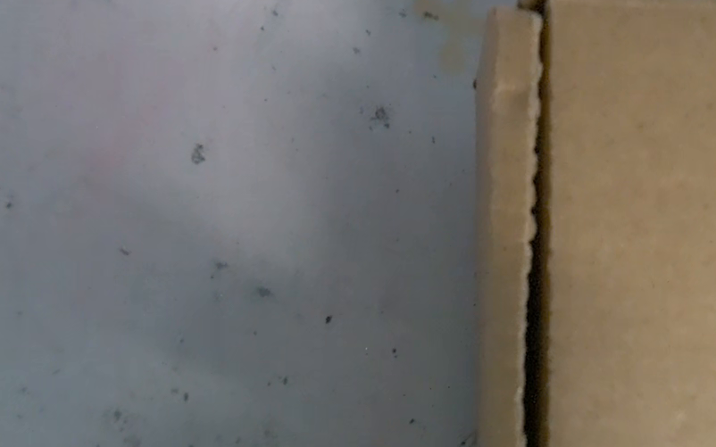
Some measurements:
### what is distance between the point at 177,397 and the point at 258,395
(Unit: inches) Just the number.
0.6

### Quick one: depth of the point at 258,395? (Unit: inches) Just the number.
5.0

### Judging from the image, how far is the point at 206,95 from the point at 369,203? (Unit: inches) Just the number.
1.5

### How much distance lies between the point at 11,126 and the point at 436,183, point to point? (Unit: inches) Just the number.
3.1

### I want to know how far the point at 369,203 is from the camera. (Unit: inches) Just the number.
5.3

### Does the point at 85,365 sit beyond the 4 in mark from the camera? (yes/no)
Yes.

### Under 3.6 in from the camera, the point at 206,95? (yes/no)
No.

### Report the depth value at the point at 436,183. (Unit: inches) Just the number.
5.5

